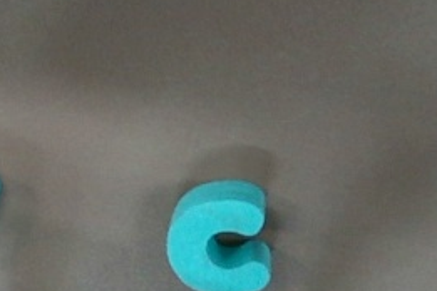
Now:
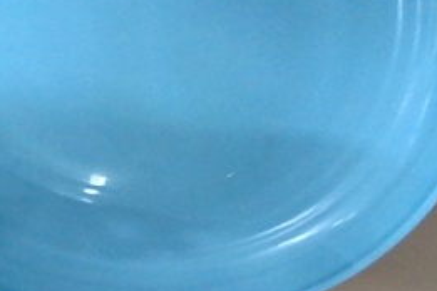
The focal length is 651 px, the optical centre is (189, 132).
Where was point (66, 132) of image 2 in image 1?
out of view
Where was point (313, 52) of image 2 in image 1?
out of view
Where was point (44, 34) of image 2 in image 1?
out of view
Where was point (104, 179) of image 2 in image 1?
out of view
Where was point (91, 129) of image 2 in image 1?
out of view
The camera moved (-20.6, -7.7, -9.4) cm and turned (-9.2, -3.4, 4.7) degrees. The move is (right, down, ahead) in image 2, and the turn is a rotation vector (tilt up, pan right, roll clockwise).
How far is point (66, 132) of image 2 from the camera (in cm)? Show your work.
In image 1: out of view, so can't triangulate
Depth by eye ≈ 20.8 cm
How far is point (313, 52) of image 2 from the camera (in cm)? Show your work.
In image 1: out of view, so can't triangulate
Depth by eye ≈ 18.5 cm
